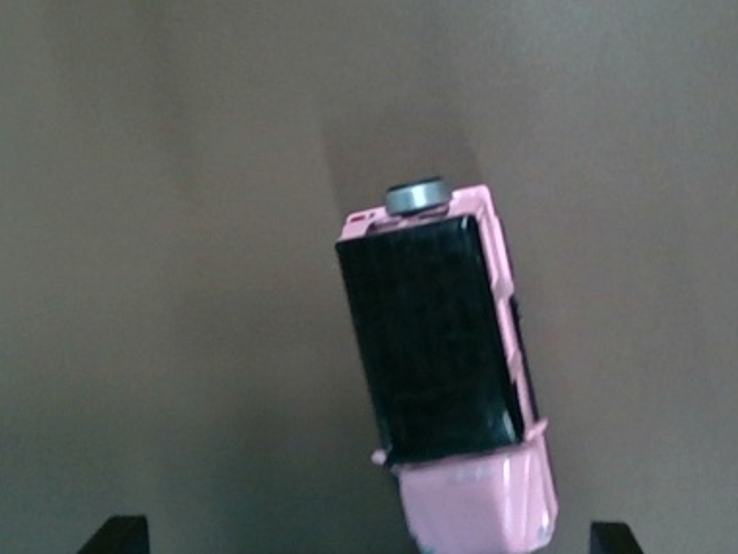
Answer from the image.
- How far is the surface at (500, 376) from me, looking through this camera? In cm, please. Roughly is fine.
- 18 cm
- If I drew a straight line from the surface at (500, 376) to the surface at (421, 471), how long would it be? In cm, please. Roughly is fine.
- 3 cm
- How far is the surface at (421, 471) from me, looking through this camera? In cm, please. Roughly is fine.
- 19 cm
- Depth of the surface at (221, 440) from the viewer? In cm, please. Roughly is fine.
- 23 cm
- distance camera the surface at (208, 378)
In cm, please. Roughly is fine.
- 23 cm
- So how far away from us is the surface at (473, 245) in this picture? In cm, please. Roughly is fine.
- 18 cm
